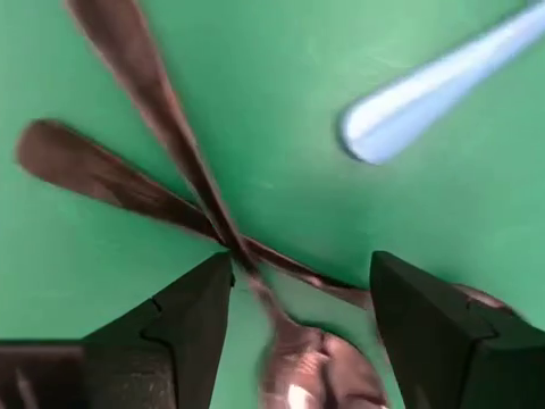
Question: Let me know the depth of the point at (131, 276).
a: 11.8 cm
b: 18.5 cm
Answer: a

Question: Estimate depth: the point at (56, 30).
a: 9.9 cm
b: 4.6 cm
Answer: a

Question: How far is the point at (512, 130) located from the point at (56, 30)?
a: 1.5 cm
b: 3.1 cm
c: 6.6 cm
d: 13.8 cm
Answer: d

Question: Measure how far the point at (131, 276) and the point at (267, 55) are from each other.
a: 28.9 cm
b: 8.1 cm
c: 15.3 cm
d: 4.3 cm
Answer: b

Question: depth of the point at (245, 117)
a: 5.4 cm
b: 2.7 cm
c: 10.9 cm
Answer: c

